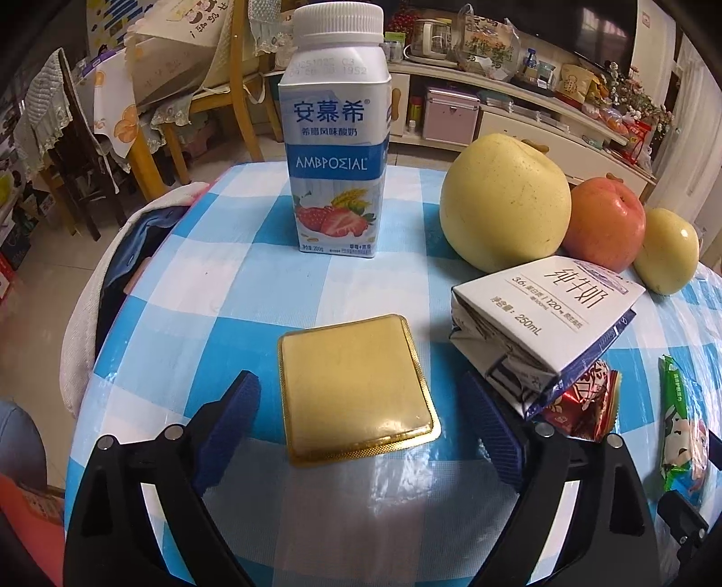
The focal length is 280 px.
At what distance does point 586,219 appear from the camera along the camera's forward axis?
0.445 feet

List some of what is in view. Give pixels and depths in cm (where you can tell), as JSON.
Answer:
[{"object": "red candy wrapper", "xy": [582, 407], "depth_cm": 8.6}, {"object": "smaller yellow fruit", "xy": [668, 251]}, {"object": "large yellow pear", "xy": [506, 203], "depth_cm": 10.9}, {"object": "crushed white milk carton", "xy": [546, 321], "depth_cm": 8.0}, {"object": "flat gold foil packet", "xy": [357, 384], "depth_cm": 10.8}, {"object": "upright yogurt bottle", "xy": [336, 149], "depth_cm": 10.8}]

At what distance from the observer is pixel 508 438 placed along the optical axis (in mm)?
69

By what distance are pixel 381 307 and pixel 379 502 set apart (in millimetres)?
92

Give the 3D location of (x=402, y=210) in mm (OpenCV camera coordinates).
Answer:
(28, -62, 188)

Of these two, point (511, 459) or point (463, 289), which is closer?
point (511, 459)

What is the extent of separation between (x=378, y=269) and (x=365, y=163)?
0.201ft

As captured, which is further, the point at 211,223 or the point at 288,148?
the point at 211,223

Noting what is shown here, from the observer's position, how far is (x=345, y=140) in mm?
104

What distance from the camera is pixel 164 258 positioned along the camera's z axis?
156mm

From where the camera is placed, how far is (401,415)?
0.10 metres

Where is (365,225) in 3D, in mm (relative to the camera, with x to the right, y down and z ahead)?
(1, -38, 142)

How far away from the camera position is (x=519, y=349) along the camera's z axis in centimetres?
7.8

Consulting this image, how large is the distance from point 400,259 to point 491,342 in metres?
0.08

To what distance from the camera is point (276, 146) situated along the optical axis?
48.29 inches

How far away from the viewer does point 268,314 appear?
0.449 feet

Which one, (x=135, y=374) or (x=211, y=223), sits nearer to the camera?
(x=135, y=374)

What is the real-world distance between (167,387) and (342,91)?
0.15 metres
